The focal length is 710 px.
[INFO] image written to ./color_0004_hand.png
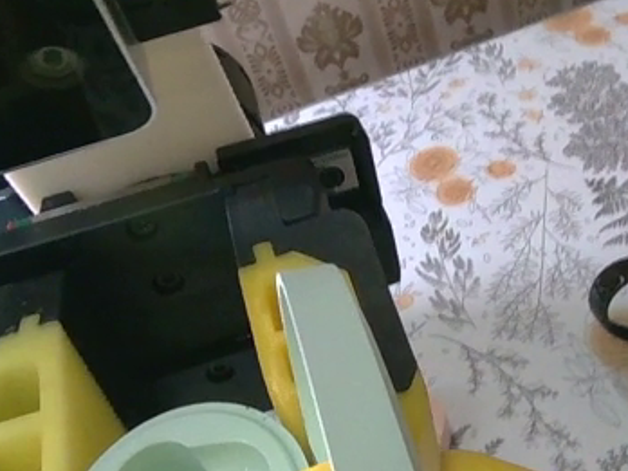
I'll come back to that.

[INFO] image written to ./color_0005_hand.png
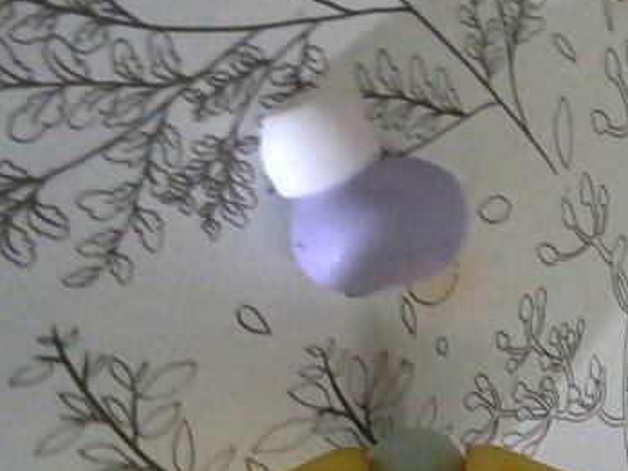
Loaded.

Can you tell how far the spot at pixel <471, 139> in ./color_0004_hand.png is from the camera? 552 millimetres
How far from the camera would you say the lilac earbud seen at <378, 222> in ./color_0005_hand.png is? 75 millimetres
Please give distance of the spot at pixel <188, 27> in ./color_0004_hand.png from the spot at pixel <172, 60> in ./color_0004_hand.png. 16 millimetres
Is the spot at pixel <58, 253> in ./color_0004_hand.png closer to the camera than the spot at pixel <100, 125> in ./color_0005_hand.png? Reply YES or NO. NO
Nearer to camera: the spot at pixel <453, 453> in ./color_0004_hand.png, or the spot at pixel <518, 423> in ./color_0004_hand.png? The spot at pixel <453, 453> in ./color_0004_hand.png
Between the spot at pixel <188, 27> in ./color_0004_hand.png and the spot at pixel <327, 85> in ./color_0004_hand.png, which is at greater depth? The spot at pixel <327, 85> in ./color_0004_hand.png
